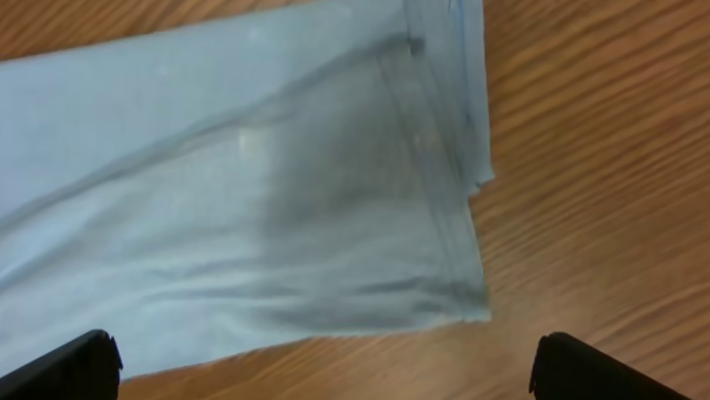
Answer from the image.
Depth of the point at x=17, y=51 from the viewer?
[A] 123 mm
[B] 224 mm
B
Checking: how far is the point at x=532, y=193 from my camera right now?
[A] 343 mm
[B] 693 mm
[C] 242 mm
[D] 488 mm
C
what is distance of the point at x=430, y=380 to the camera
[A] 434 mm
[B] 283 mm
B
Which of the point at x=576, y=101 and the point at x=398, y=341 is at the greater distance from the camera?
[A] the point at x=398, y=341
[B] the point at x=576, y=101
A
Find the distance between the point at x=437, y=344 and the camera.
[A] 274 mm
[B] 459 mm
A
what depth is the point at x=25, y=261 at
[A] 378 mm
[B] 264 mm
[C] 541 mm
B
